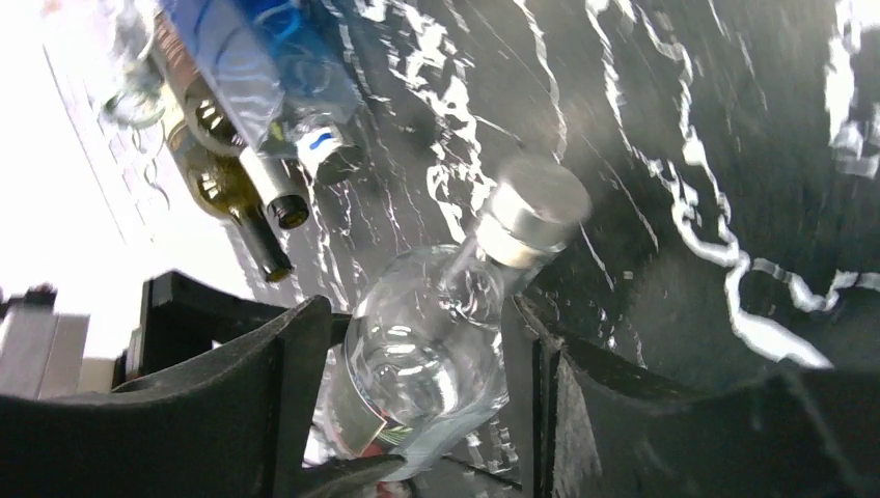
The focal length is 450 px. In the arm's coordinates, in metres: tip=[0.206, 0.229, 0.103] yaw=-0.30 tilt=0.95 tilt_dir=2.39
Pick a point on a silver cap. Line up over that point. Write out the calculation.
Silver cap: pixel (529, 218)
Going straight down, the gripper lands at: (485, 275)
Error right in the picture ~ 0.016 m
Error up in the picture ~ 0.028 m
Picture right, in the arm's axes = (cos(yaw), sin(yaw)) = (cos(-0.30), sin(-0.30)) = (0.955, -0.296)
Picture up, in the arm's axes = (-sin(yaw), cos(yaw)) = (0.296, 0.955)
Move = error right * picture right + error up * picture up = 0.016 * (0.955, -0.296) + 0.028 * (0.296, 0.955) = (0.024, 0.022) m
Goal = tip + move = (0.206, 0.229) + (0.024, 0.022) = (0.230, 0.251) m
Length of the move = sqrt(0.024**2 + 0.022**2) = 0.033 m
Lined up before moving (within 0.02 m)? 0.033 >= 0.02, so no
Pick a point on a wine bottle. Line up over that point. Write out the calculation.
Wine bottle: pixel (413, 389)
Going straight down, the gripper lands at: (485, 275)
Error right in the picture ~ -0.015 m
Error up in the picture ~ -0.055 m
Picture right, in the arm's axes = (cos(yaw), sin(yaw)) = (cos(-0.30), sin(-0.30)) = (0.955, -0.296)
Picture up, in the arm's axes = (-sin(yaw), cos(yaw)) = (0.296, 0.955)
Move = error right * picture right + error up * picture up = -0.015 * (0.955, -0.296) + (-0.055) * (0.296, 0.955) = (-0.031, -0.048) m
Goal = tip + move = (0.206, 0.229) + (-0.031, -0.048) = (0.175, 0.181) m
Length of the move = sqrt((-0.031)**2 + (-0.048)**2) = 0.057 m
Lined up before moving (within 0.02 m)? 0.057 >= 0.02, so no
